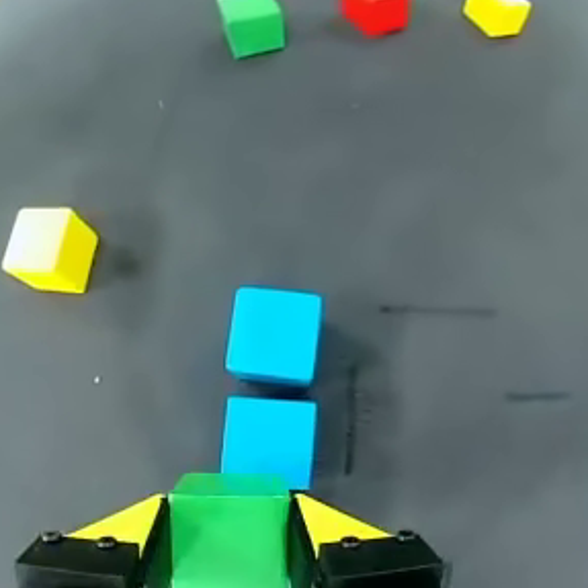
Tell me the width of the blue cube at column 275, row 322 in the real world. 0.030 m.
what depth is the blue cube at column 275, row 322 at 0.149 m.
